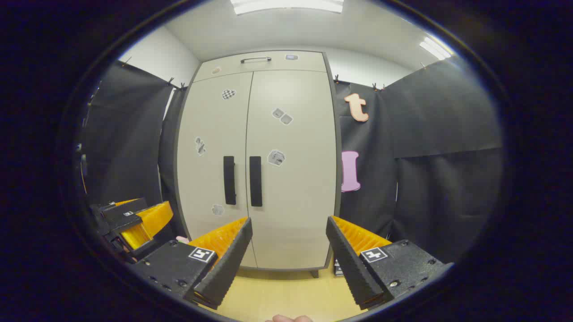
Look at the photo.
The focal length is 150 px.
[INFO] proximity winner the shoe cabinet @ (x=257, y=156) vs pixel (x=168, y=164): The shoe cabinet @ (x=257, y=156)
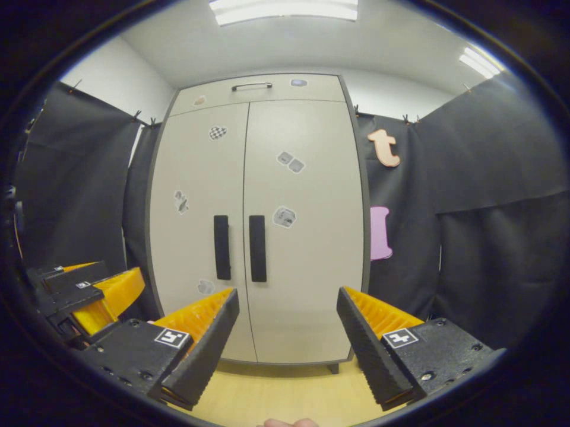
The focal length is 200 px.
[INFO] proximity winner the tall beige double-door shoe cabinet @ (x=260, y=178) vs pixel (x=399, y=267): The tall beige double-door shoe cabinet @ (x=260, y=178)
